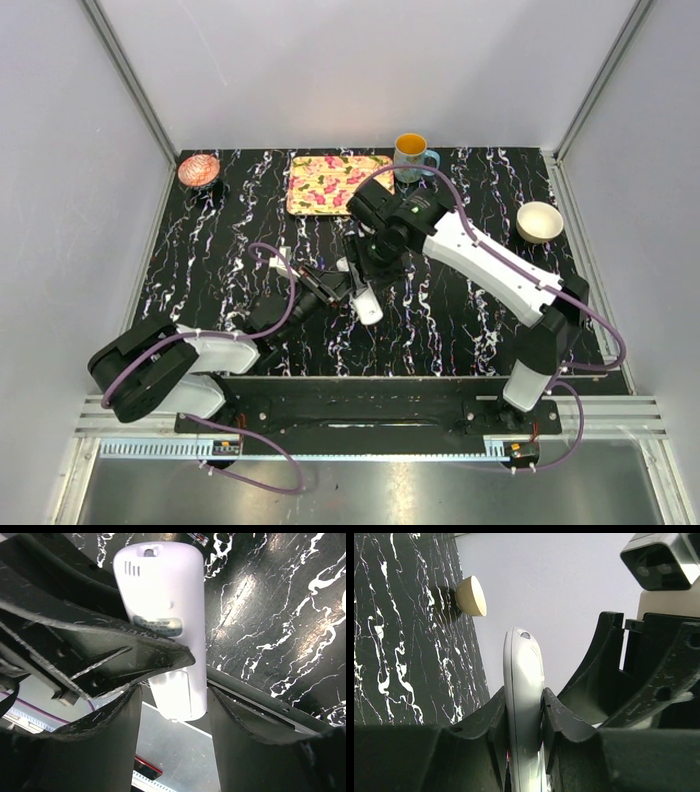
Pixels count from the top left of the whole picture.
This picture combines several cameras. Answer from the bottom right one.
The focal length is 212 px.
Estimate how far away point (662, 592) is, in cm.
15.6
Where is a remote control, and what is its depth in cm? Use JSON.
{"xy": [524, 668], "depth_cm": 9.8}
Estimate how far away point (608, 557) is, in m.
0.727
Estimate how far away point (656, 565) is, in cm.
14.2
